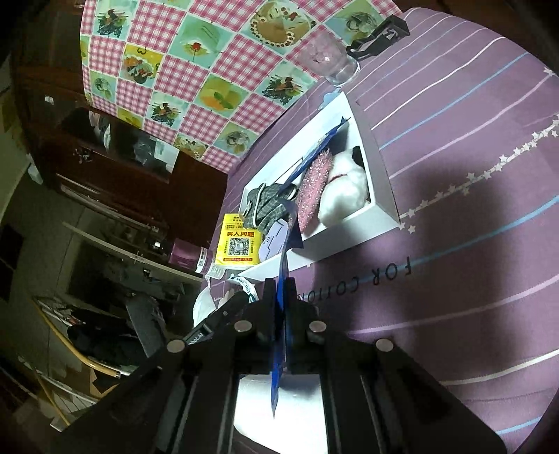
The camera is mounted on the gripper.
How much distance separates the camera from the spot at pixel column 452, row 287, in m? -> 0.099 m
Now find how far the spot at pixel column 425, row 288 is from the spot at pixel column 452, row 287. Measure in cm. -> 2.1 cm
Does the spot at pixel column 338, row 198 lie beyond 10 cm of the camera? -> yes
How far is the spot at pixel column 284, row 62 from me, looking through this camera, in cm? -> 38.4 cm
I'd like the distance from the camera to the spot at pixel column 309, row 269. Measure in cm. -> 23.2 cm
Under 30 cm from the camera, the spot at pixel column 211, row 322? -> yes
